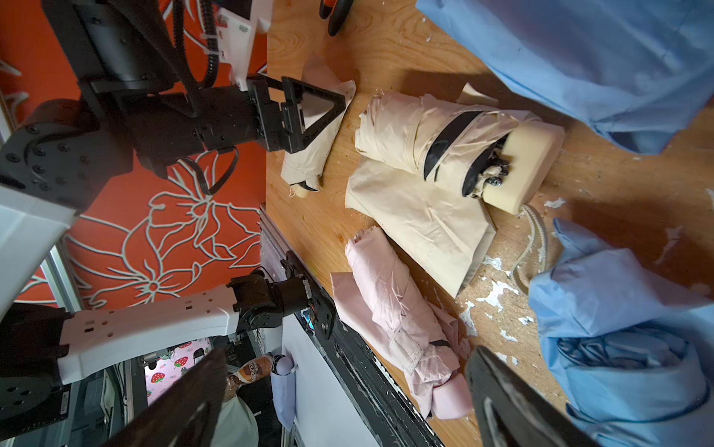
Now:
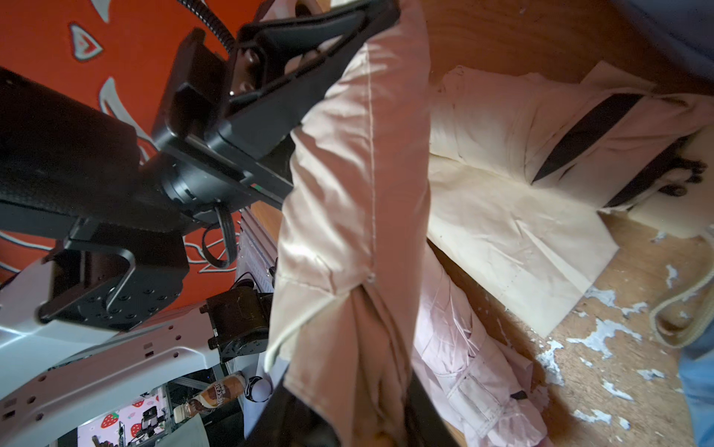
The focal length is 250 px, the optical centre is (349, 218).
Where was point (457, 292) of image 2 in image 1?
[400, 267]
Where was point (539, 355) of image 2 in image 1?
[461, 314]
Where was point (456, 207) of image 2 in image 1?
[390, 200]
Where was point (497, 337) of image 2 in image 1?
[434, 302]
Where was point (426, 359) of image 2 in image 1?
[375, 320]
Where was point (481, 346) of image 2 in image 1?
[412, 307]
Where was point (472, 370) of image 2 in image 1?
[404, 325]
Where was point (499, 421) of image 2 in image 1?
[421, 361]
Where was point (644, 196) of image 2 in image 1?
[480, 186]
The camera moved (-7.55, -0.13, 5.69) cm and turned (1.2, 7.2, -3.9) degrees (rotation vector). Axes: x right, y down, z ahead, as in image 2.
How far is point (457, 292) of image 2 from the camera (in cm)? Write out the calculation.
In image 1: (400, 267)
Lens distortion: small
With the camera's turn undone = (400, 267) rotated by (-1.2, -7.2, 3.9) degrees = (365, 274)
Disparity in x = 365 - 457 = -92 px
Pixels from centre = 365 - 349 = 16 px
Depth = (focal length * move right - pixels from centre * move ahead) / disparity = (250 * (-7.55) - 16 * 5.69) / (-92) = (-1887.5 - 91.04) / (-92) = -1978.54 / (-92) = 21.5 cm
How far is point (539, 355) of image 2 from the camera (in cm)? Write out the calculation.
In image 1: (461, 314)
Lens distortion: small, but non-square pixels can throw off triangulation
Depth ~ 19.1 cm
